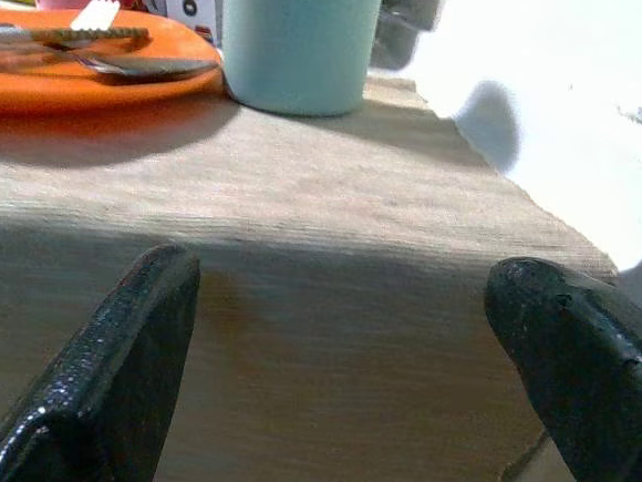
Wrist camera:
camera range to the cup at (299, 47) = 8.2 in
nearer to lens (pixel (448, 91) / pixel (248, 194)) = pixel (248, 194)
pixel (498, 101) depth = 8.7 in
